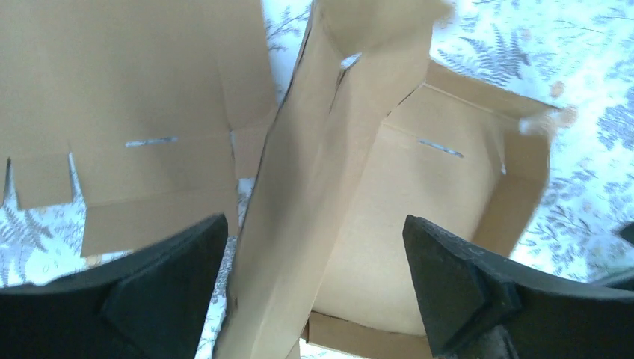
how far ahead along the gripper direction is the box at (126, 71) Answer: about 9.3 inches
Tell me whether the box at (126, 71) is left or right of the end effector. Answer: left
